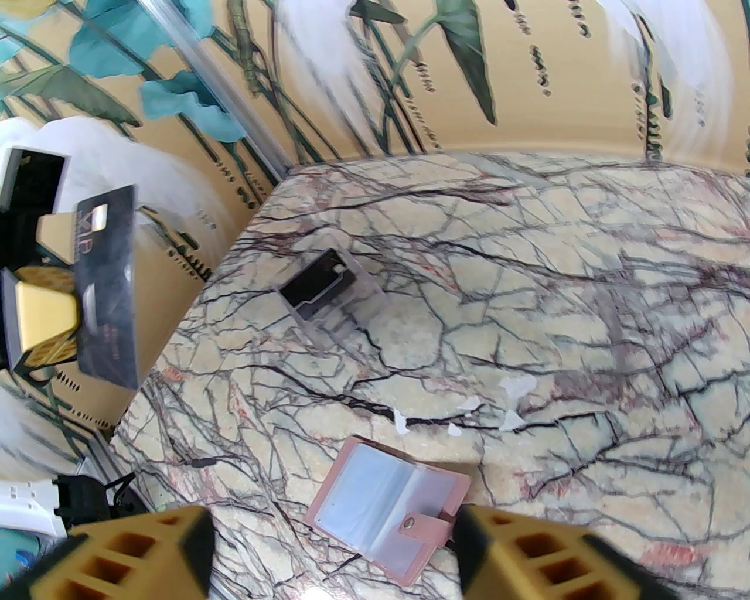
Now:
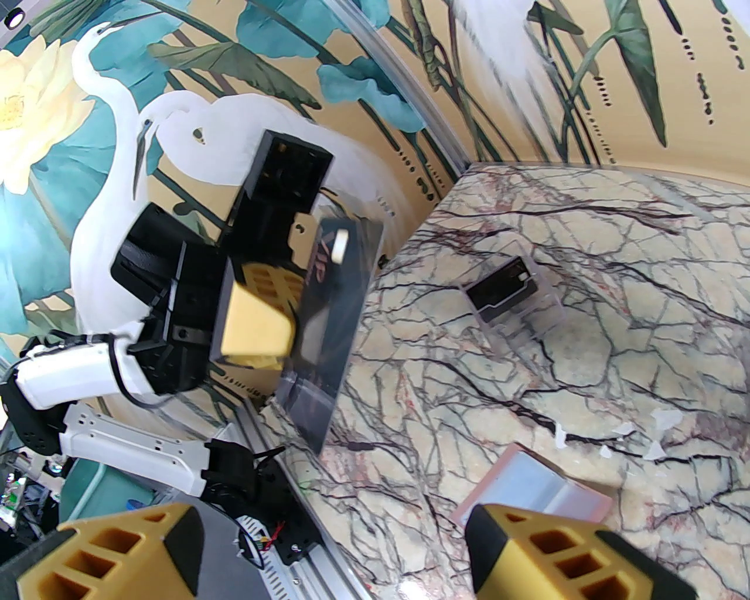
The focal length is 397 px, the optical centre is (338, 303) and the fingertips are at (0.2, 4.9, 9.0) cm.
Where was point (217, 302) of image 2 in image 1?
[3, 311]
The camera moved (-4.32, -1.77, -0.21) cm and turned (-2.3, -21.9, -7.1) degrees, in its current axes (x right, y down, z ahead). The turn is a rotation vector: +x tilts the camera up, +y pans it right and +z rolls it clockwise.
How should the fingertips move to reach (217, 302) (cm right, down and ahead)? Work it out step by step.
Match in image 1: (3, 311)
Lens distortion: too large to triangulate
Estimated depth ~ 23.1 cm
Right of the camera ~ -7.3 cm
Down from the camera ~ 0.0 cm
From the fingertips = (right, down, depth) - fingertips = (-7.3, 0.0, 23.1) - (0.2, 4.9, 9.0) = (-7.5, -4.9, 14.1) cm
Between the fingers? no
